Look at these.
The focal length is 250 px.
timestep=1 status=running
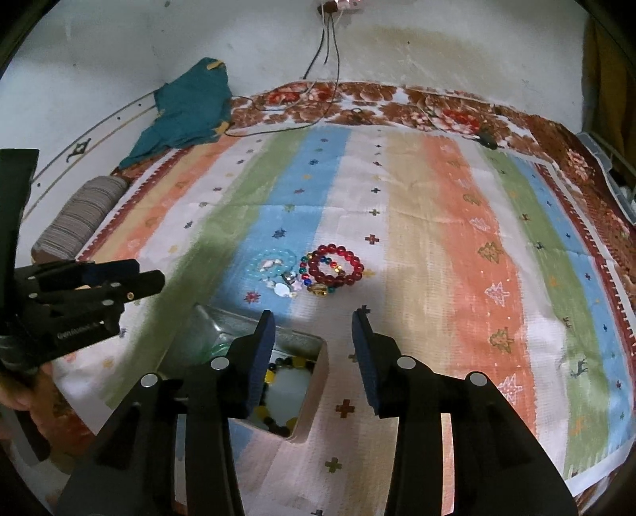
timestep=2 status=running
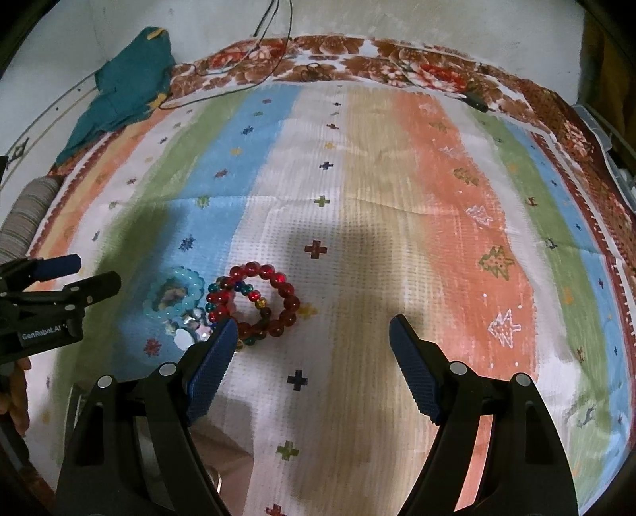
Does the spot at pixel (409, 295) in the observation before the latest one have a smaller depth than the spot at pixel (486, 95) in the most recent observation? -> Yes.
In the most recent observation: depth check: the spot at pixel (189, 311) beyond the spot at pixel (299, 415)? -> Yes.
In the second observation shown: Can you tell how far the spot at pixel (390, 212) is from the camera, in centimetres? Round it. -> ~24 cm.
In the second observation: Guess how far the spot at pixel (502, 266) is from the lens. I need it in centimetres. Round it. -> ~20 cm.
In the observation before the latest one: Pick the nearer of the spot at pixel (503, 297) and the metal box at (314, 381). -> The metal box at (314, 381).
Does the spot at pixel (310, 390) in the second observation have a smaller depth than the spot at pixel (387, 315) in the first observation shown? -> Yes.
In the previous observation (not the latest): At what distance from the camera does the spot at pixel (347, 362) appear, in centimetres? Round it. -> ~24 cm.
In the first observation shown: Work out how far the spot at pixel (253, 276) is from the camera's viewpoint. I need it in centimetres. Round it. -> ~33 cm.
